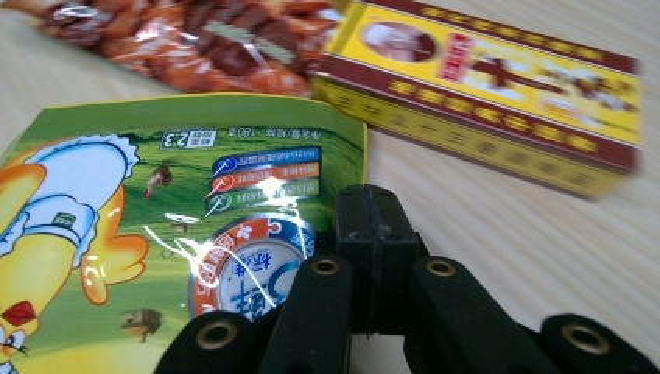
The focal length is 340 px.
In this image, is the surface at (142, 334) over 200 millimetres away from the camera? Nope
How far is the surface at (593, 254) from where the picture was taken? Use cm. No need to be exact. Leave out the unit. 12
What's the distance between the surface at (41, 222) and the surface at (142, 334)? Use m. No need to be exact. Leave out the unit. 0.06
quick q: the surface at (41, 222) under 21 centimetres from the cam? Yep
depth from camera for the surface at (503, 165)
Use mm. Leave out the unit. 134
